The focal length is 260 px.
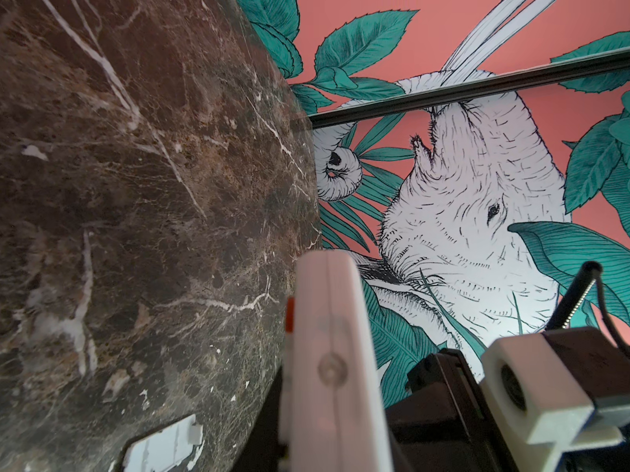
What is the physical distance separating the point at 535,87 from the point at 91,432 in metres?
1.007

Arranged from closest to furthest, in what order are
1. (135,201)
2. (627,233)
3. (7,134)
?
(7,134), (135,201), (627,233)

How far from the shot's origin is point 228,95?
0.306 meters

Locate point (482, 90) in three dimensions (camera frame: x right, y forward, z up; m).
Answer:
(0.456, 0.706, 0.372)

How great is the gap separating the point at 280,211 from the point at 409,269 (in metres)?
0.478

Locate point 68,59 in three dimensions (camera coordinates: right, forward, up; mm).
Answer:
(-134, 143, 90)

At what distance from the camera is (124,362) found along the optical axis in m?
0.163

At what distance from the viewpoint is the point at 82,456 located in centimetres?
13.9

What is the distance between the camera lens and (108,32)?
167mm

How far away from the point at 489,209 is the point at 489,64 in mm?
339

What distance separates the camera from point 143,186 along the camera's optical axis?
0.185 meters

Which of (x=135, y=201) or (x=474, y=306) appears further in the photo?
(x=474, y=306)

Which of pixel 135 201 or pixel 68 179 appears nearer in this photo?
pixel 68 179

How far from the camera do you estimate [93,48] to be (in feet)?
0.514

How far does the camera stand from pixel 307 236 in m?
0.596

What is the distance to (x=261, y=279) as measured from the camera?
0.352 m

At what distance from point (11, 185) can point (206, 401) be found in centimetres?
19.5

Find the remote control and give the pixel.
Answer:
[328,367]
